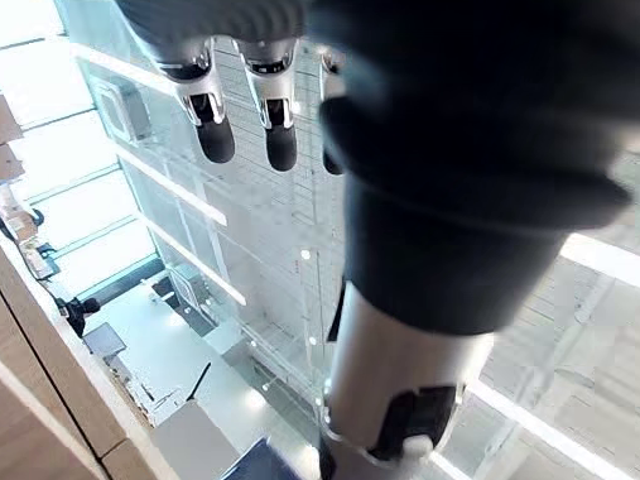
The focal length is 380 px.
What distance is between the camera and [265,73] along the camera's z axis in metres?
0.154

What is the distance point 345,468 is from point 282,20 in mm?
98

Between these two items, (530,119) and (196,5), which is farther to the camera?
(196,5)

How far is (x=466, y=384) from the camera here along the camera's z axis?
69 mm

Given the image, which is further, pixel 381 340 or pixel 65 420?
pixel 65 420

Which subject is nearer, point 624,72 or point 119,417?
point 624,72

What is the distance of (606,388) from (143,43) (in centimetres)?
204.4

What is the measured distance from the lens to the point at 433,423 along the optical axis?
0.075 meters

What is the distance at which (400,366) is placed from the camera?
0.212 ft

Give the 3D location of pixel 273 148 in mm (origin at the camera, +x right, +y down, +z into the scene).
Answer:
(-26, -51, 212)

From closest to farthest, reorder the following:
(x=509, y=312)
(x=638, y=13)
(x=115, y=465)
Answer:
1. (x=638, y=13)
2. (x=509, y=312)
3. (x=115, y=465)

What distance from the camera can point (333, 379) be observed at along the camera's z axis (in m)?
0.079

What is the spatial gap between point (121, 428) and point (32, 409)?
9.7 cm

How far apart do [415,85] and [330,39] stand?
0.020 meters

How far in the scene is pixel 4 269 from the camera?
31.6 cm

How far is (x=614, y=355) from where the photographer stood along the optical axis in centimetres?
150.9

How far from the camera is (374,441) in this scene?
7.6 cm

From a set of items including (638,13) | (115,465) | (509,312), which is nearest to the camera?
(638,13)

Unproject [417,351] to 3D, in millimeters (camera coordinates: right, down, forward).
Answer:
(16, 18, 62)

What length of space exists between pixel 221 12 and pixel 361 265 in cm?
4.9

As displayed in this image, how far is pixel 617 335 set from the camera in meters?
1.470

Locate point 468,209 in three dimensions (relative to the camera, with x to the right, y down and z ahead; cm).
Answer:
(1.8, -0.4, 4.5)

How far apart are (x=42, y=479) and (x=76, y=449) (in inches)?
0.59
